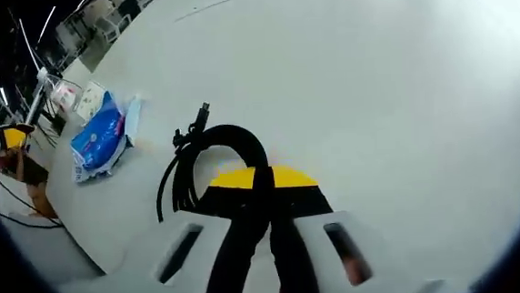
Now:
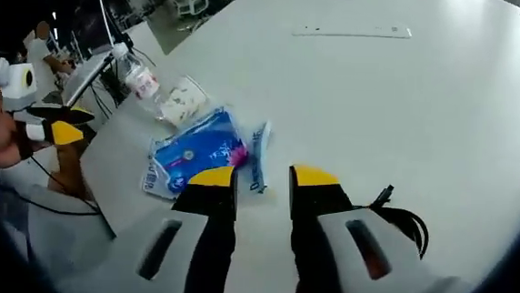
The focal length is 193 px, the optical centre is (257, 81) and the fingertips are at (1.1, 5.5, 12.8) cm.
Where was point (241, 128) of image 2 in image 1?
[124, 103]
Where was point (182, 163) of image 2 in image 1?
[91, 146]
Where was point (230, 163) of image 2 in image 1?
[116, 132]
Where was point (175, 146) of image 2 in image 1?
[84, 132]
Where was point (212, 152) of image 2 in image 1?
[106, 129]
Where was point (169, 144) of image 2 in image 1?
[81, 132]
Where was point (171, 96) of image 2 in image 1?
[81, 99]
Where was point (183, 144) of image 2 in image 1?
[89, 129]
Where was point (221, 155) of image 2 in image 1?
[111, 128]
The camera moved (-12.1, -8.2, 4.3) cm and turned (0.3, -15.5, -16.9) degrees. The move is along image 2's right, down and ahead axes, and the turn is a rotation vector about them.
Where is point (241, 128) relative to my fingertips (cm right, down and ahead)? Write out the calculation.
Same point in image 1: (124, 103)
Lens distortion: too large to triangulate
Depth ≈ 27.6 cm
Right of the camera ≈ -2.3 cm
Down from the camera ≈ 7.0 cm
Offset = (right, down, depth) - fingertips = (-2.3, 7.0, 27.6) - (1.1, 5.5, 12.8) = (-3.4, 1.5, 14.8) cm
Between the fingers? no
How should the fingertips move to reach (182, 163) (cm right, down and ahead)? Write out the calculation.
Same point in image 1: (91, 146)
Lens distortion: too large to triangulate
Depth ≈ 23.6 cm
Right of the camera ≈ -10.4 cm
Down from the camera ≈ 11.4 cm
Offset = (right, down, depth) - fingertips = (-10.4, 11.4, 23.6) - (1.1, 5.5, 12.8) = (-11.5, 5.9, 10.8) cm
Between the fingers? no
